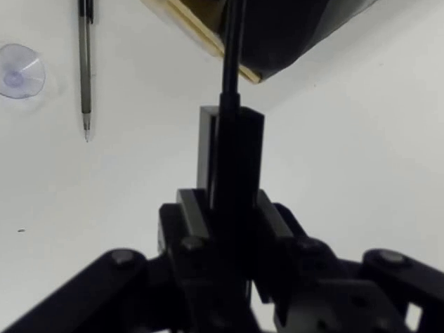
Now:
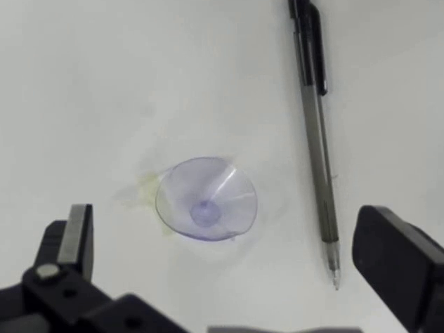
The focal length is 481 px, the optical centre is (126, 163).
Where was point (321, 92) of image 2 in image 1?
[89, 22]
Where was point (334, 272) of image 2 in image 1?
[86, 131]
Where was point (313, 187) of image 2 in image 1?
[80, 78]
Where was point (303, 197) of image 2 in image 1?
[74, 83]
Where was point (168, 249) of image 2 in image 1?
out of view
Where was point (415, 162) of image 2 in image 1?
[139, 78]
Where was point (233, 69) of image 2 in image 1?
out of view
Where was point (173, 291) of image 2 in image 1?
out of view
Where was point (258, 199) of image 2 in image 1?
[47, 78]
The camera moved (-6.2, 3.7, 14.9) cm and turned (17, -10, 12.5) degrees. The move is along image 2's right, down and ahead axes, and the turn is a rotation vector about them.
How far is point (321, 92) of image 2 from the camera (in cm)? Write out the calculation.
In image 1: (89, 22)
Lens distortion: small
With the camera's turn undone = (89, 22) rotated by (-17, 10, -12.5) degrees = (160, 170)
Shift in x = 160 - 321 = -161 px
Pixels from centre = 160 - 126 = 34 px
Depth = (focal length · move right - pixels from centre · move ahead) / shift = (481 · (-6.2) - 34 · 14.9) / (-161) = (-2982.2 - 506.6) / (-161) = -3488.8 / (-161) = 21.7 cm
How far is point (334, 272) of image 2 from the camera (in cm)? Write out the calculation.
In image 1: (86, 131)
Lens distortion: small
With the camera's turn undone = (86, 131) rotated by (-17, 10, -12.5) degrees = (180, 275)
Shift in x = 180 - 334 = -154 px
Pixels from centre = 180 - 126 = 54 px
Depth = (focal length · move right - pixels from centre · move ahead) / shift = (481 · (-6.2) - 54 · 14.9) / (-154) = (-2982.2 - 804.6) / (-154) = -3786.8 / (-154) = 24.6 cm
